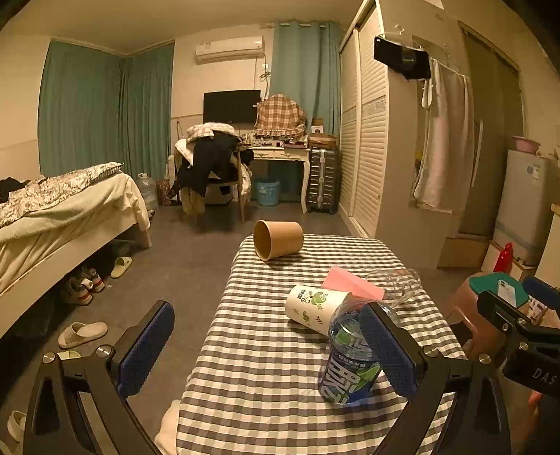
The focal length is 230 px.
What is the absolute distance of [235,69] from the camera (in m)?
2.342

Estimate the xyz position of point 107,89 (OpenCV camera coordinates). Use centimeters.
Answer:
(-241.9, -205.5, 205.9)

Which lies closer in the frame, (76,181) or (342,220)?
(76,181)

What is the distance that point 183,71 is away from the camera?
2.361 metres

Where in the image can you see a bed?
[36,223]

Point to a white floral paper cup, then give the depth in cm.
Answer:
[317,308], 27.5 cm

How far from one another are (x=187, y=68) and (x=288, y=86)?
1422 mm

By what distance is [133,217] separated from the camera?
1342 mm

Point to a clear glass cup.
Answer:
[396,283]

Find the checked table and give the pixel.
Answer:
[260,373]

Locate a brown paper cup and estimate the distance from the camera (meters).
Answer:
(278, 240), 0.464 meters

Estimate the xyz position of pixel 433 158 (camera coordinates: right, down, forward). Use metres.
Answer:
(0.946, -0.432, 1.106)

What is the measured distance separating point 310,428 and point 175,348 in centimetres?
81.3

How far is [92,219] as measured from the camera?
0.927m

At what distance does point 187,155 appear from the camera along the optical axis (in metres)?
1.633

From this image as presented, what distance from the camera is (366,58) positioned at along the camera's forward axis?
141.2 centimetres

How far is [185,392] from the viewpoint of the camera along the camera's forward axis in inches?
7.46

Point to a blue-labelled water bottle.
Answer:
(349, 362)

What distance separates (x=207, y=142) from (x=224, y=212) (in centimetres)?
96.2

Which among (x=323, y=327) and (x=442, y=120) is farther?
(x=442, y=120)

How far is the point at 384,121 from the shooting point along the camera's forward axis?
50.00 inches

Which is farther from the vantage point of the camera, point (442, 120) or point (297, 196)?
point (297, 196)

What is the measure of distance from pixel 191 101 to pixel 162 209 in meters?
1.497
